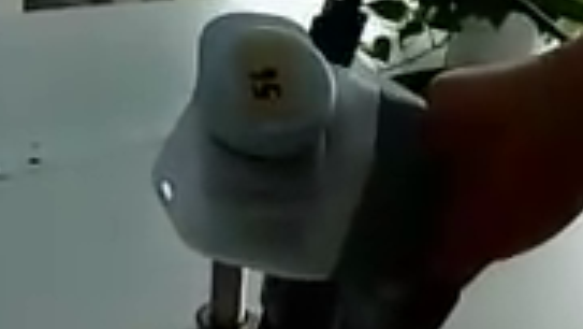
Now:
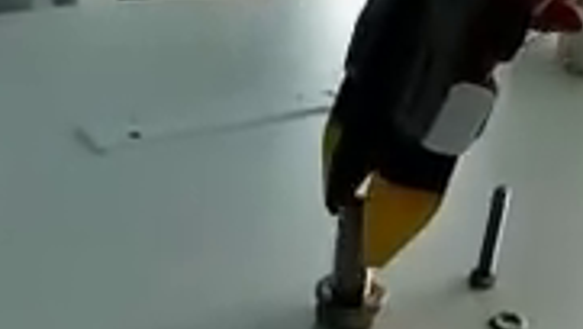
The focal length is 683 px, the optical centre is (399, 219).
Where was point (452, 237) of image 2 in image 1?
hidden
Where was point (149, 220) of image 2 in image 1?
[52, 250]
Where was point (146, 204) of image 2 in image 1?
[49, 233]
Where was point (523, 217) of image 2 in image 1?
hidden
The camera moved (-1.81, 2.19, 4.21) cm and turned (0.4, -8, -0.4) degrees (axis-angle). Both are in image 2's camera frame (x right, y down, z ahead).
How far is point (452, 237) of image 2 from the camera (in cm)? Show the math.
In image 1: hidden, so can't triangulate
Depth by eye ≈ 45.6 cm
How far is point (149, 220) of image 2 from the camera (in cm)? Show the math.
In image 1: (52, 250)
Lens distortion: too large to triangulate
Depth by eye ≈ 42.1 cm
